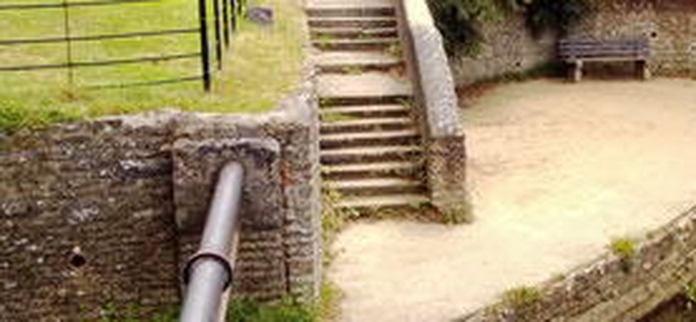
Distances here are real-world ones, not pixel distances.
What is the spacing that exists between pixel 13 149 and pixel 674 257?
6932 millimetres

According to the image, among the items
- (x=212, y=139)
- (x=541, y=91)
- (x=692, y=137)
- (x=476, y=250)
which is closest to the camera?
(x=212, y=139)

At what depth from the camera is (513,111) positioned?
1718cm

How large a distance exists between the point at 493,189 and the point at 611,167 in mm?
1895

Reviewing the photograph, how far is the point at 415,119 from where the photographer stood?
13150 millimetres

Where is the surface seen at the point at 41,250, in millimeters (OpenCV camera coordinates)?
(-2318, 671, 8942)

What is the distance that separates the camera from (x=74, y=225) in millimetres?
8939

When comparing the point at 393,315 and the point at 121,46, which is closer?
the point at 393,315

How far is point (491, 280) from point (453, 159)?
1771mm

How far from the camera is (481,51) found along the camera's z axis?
1828 centimetres

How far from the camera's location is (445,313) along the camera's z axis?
9607 millimetres

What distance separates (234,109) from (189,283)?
99.5 inches

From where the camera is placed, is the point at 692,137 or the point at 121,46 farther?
the point at 692,137

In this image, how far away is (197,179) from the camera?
8.69 meters

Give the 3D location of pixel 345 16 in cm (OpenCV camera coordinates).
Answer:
(-3, -213, 1623)

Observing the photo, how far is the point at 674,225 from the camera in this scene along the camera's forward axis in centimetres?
1180

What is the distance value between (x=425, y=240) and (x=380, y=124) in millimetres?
2266

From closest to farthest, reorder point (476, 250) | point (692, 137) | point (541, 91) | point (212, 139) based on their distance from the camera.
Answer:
point (212, 139) < point (476, 250) < point (692, 137) < point (541, 91)

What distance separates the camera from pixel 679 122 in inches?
653

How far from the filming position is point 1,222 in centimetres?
884

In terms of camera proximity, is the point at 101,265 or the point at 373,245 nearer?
the point at 101,265

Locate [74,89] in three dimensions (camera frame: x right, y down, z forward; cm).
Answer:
(-219, -59, 929)

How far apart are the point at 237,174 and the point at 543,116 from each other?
9.13 metres
